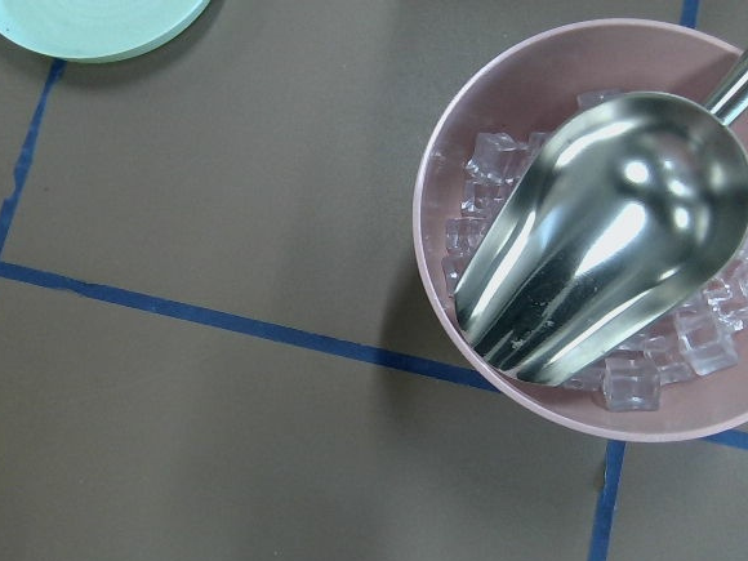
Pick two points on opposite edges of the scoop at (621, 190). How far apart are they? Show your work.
Real size ≈ 9.7 cm
Opposite edges: (571, 118), (692, 292)
Apparent size = √((692 − 571)² + (292 − 118)²) = 212 px
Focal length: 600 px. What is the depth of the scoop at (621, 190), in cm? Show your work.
Distance = focal length × real size ÷ apparent size = 600 × 9.7 ÷ 212 = 27.5 cm
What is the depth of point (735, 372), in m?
0.296
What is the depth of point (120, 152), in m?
0.390
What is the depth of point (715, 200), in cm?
26.1
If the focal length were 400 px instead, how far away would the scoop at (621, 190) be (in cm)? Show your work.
Distance = focal length × real size ÷ apparent size = 400 × 9.7 ÷ 212 = 18.3 cm
